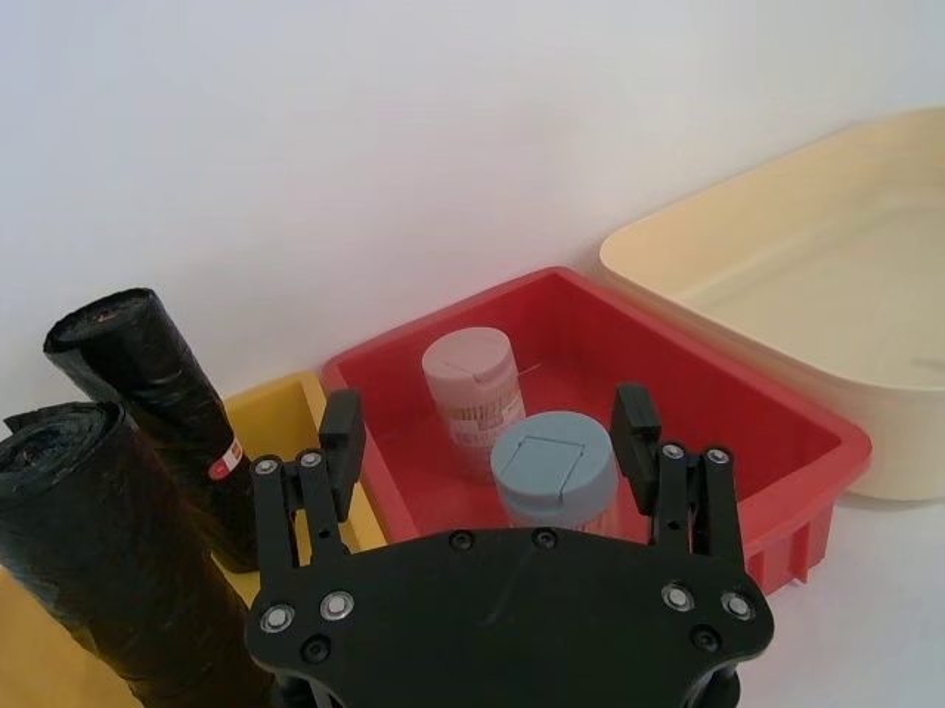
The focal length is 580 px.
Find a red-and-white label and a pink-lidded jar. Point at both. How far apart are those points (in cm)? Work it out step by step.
Red-and-white label: pixel (226, 460), depth ~ 28.3 cm
Pink-lidded jar: pixel (473, 387), depth ~ 31.0 cm
Gap in the image plane ~ 12.5 cm
Depth gap = 31.0 - 28.3 = 2.7 cm
Distance = sqrt(gap in the image plane**2 + depth gap**2) = sqrt(12.5**2 + 2.7**2) = 12.8 cm
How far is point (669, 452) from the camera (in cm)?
15.0
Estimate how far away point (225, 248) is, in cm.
32.2
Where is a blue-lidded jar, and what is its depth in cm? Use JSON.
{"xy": [550, 469], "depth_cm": 23.2}
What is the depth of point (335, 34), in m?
0.32
